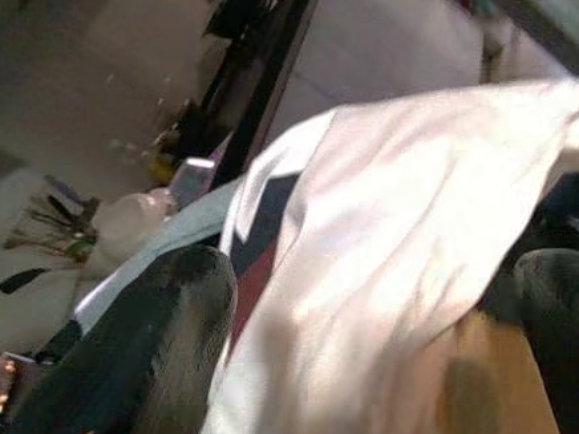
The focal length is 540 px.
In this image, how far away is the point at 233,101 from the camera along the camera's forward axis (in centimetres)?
88.2

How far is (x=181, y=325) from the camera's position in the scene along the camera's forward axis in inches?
3.13

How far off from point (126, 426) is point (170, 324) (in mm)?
17

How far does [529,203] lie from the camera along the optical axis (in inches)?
5.33

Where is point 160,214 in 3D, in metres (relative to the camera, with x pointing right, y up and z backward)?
(-0.201, 0.004, -0.864)

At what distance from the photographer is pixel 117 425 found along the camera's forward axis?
6.2 cm

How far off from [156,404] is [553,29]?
25.5cm

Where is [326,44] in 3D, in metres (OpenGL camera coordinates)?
(0.063, 0.292, -0.907)

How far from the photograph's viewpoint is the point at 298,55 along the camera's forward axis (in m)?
0.886

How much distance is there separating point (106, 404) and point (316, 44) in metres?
0.896

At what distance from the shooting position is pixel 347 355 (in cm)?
12.8

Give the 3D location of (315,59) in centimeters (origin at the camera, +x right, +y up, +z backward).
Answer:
(4.4, 26.4, -89.7)

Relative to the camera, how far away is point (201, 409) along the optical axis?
0.088 metres

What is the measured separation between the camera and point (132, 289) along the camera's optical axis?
0.086 m

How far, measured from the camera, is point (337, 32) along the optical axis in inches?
36.14

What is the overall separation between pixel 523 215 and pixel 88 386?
110mm
